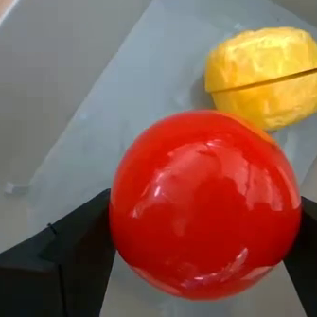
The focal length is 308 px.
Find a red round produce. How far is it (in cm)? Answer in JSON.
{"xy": [203, 203], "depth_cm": 7.5}
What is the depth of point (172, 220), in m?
0.077
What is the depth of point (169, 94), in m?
0.167
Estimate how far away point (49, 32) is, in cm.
11.3
